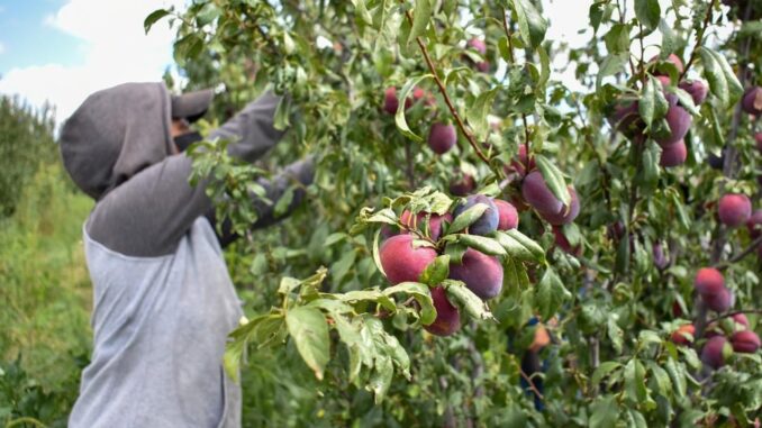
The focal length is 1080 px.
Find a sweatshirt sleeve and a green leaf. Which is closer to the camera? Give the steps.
Sweatshirt sleeve: at (172, 193), depth ≈ 214.1 cm
Green leaf: at (310, 337), depth ≈ 100.6 cm
Comparison: 100.6 < 214.1
Closer to the camera: green leaf
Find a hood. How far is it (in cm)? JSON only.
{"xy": [116, 136], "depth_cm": 228.4}
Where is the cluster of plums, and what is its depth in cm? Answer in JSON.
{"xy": [464, 271], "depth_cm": 119.9}
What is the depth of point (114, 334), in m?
2.133
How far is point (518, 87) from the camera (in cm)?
135.5
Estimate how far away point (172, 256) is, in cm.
221.8
